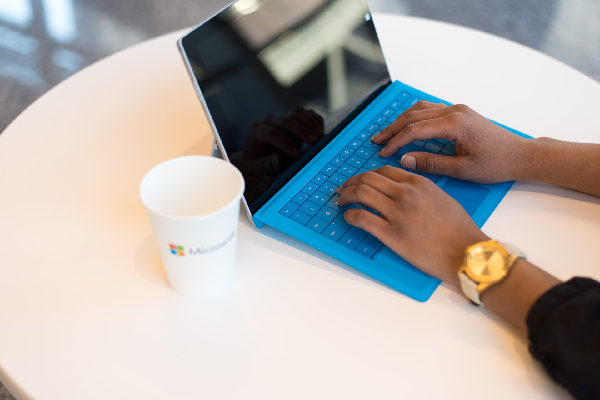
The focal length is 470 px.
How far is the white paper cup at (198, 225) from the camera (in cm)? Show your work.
Opposite edges: (191, 155), (191, 295)
True size ~ 16.8 cm
Size in pixels = 295 - 155 = 140 px
Distance from the camera = focal length * true size / size in pixels = 470 * 16.8 / 140 = 56.4 cm
